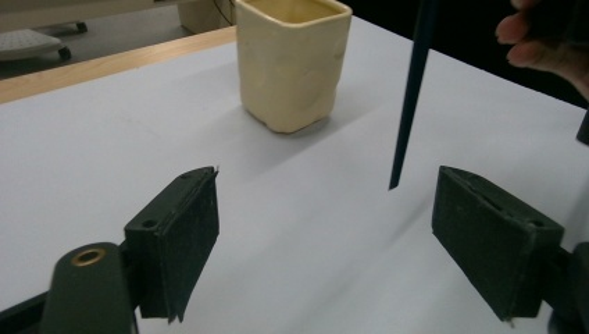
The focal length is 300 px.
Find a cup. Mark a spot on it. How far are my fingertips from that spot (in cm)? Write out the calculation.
Where the fingertips would meet: pixel (320, 187), depth ≈ 11.4 cm
Cup: pixel (293, 31), depth ≈ 22.1 cm
Ahead = object depth − fingertip depth = 22.1 − 11.4 = 10.7 cm
Right of the fingertips ≈ -1.0 cm
Down from the fingertips ≈ -10.7 cm
Straight-line distance = √(ahead² + right² + down²) = √(10.7² + (-1.0)² + (-10.7)²) = 15.2 cm
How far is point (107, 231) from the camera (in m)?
0.212
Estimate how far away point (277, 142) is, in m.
0.294
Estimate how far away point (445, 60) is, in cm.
45.7
